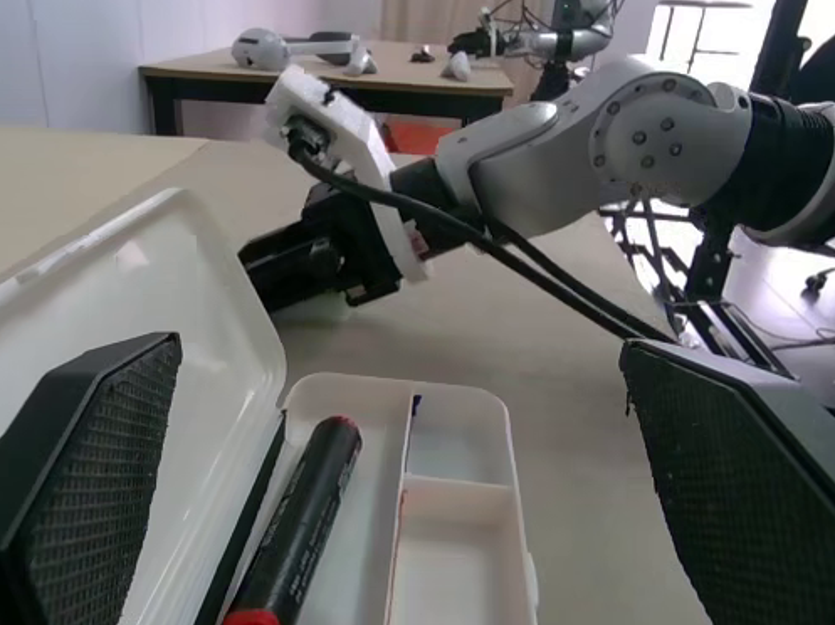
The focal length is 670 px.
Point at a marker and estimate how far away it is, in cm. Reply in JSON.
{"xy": [276, 585], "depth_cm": 19.1}
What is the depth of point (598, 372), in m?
0.32
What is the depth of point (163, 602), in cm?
17.5
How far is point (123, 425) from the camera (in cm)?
7.9
